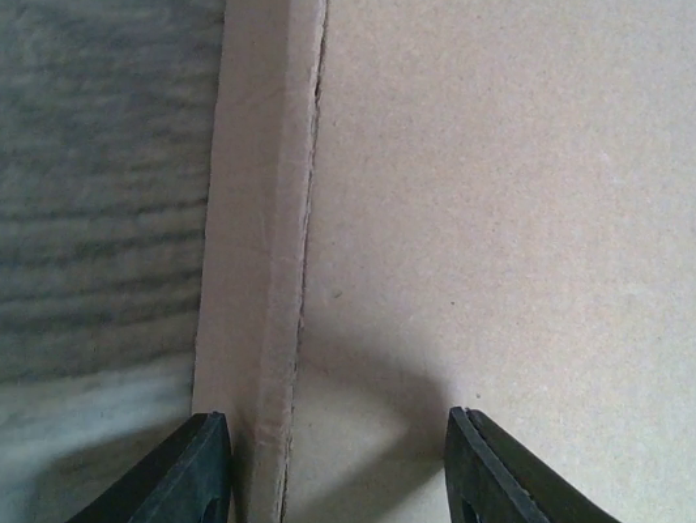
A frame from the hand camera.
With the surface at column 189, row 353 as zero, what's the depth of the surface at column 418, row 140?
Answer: Around -3.9 centimeters.
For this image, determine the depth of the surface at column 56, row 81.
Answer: Around 12.1 centimeters.
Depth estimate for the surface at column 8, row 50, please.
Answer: Around 11.6 centimeters.
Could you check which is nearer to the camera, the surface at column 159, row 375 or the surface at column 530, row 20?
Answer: The surface at column 530, row 20.
